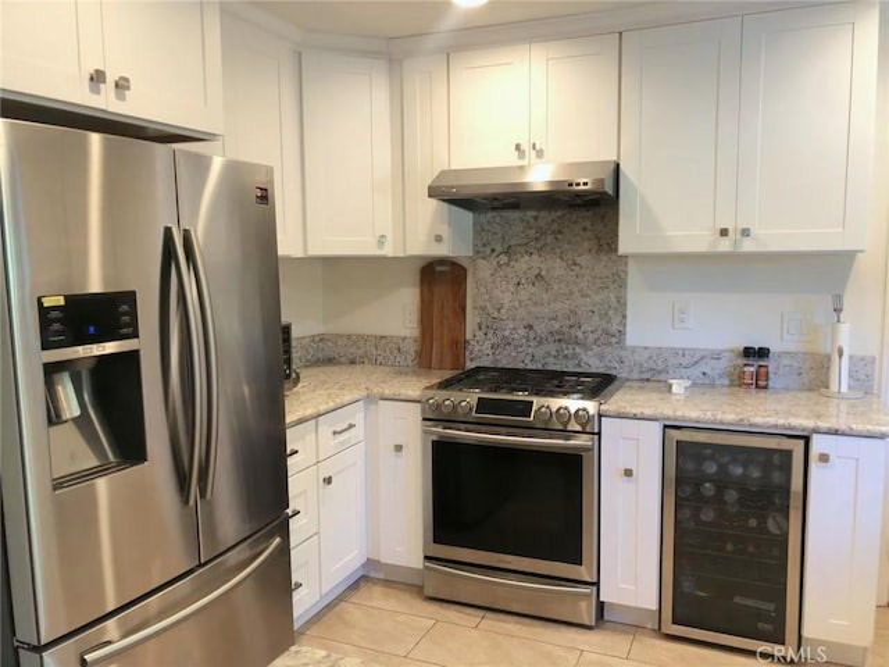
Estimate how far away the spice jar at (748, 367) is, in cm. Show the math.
Opposite edges: (748, 346), (747, 387)
Physical size ≈ 17.8 cm
Size in the image = √((748 - 747)² + (387 - 346)²) = 41 px
Focal length ≈ 670 px
Distance from the camera = focal length · physical size / size in the image = 670 · 17.8 / 41 = 290.9 cm
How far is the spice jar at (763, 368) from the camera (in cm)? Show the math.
Opposite edges: (763, 346), (762, 389)
Physical size ≈ 18.0 cm
Size in the image = √((763 - 762)² + (389 - 346)²) = 43 px
Distance from the camera = focal length · physical size / size in the image = 670 · 18.0 / 43 = 280.5 cm
